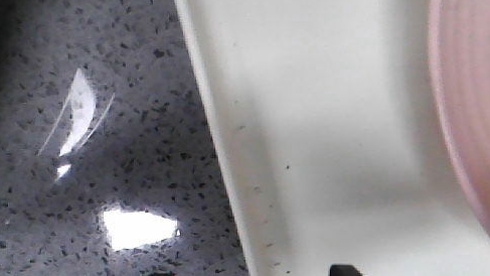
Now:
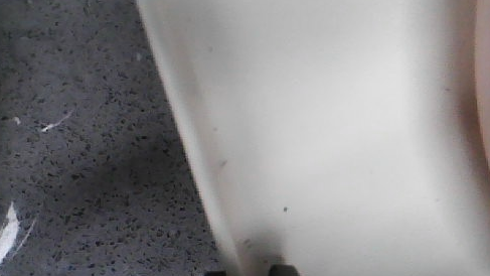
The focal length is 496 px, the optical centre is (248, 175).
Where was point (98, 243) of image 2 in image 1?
[183, 156]
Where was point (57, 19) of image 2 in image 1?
out of view
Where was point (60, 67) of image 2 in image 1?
out of view
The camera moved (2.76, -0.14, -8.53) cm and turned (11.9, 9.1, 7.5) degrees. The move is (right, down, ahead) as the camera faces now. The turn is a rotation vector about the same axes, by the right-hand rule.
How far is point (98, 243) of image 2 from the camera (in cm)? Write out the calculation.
Match in image 1: (183, 156)
Lens distortion: small
Without the rotation = (183, 156) rotated by (-11.9, -9.1, -7.5) degrees = (104, 275)
Shift in y = 275 - 243 = 32 px
Pixels from centre = 275 - 175 = 100 px
Depth = (focal length · move down - pixels from centre · move ahead) / shift = (496 · (-0.14) - 100 · (-8.53)) / 32 = (-69.44 - (-853)) / 32 = 783.56 / 32 = 24.5 cm
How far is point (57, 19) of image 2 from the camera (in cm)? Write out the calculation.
Match in image 1: out of view, so can't triangulate
Estimated depth ≈ 24.1 cm
